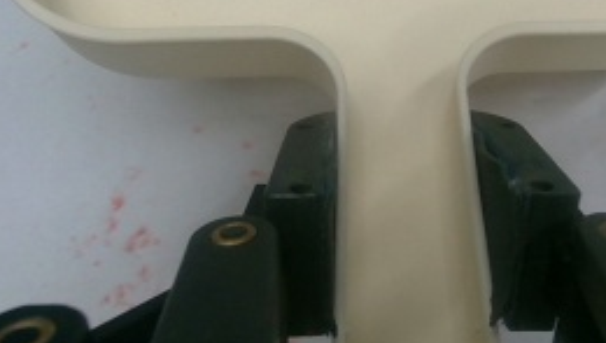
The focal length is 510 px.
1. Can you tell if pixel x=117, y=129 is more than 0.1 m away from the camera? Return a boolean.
True
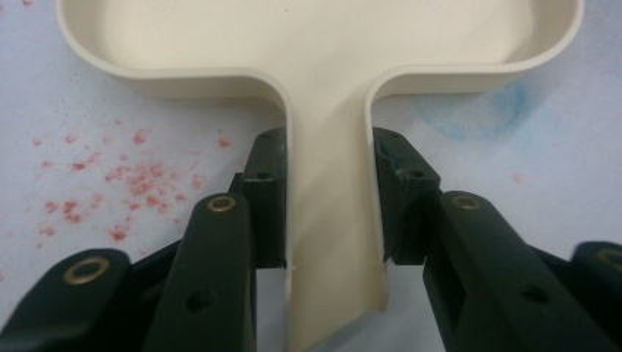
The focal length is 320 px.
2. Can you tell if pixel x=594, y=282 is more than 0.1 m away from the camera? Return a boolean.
False
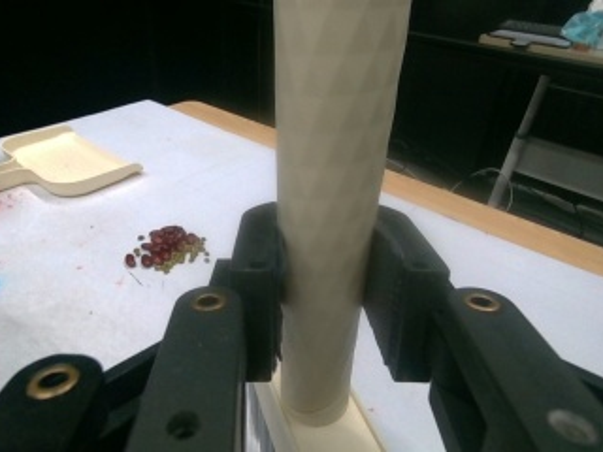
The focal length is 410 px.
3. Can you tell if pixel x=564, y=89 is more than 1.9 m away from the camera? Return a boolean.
False
